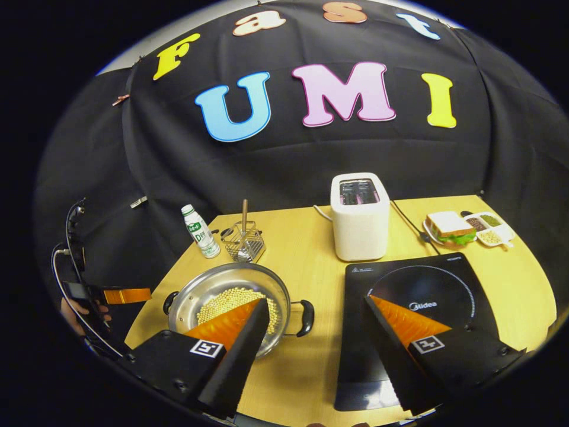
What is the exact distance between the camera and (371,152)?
0.683m

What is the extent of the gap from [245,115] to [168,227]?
766mm

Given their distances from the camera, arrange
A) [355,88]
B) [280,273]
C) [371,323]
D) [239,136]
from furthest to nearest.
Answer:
[239,136] > [355,88] > [280,273] > [371,323]

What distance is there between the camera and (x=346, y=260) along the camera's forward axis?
1.420 feet

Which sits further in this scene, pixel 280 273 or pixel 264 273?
pixel 280 273

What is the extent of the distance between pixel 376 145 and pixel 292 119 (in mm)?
358

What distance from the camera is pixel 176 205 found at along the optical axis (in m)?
0.895

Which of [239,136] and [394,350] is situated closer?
[394,350]

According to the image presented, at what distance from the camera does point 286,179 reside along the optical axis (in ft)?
2.688

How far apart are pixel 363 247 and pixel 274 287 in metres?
0.221

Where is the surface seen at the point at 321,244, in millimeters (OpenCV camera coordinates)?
(107, 101, 538)

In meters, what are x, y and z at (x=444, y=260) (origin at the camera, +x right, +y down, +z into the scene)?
(0.334, 0.112, 0.283)

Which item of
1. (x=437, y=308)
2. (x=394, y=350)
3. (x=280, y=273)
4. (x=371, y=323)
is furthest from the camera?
(x=280, y=273)

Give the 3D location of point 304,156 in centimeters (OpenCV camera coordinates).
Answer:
(7.7, -26.7, 75.3)

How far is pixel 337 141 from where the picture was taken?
0.691 m

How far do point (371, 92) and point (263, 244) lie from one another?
2.476 ft

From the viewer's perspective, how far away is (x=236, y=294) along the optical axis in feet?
1.262

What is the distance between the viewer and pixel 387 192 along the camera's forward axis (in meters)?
0.751

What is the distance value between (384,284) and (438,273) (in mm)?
122

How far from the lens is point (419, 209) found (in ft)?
1.747

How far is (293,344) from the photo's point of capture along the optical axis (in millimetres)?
274

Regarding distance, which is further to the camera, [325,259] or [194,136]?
[194,136]

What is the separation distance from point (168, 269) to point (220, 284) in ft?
2.421
